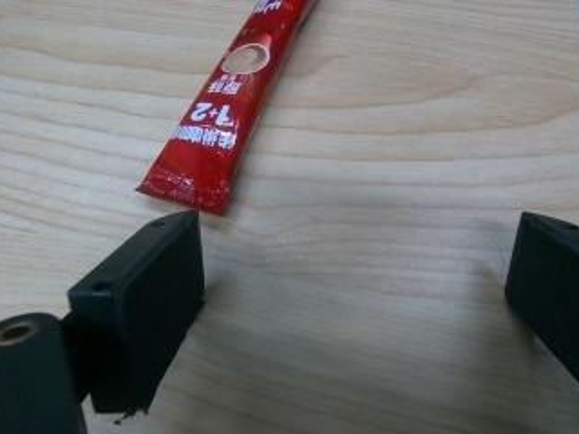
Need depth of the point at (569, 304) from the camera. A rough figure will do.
Around 7 centimeters.
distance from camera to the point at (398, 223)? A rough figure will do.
It's about 11 centimeters away.
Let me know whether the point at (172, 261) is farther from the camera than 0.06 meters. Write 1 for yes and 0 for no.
1
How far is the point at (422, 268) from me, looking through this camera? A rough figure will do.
Roughly 10 centimeters from the viewpoint.
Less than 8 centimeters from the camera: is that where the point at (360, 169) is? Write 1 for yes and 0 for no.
0
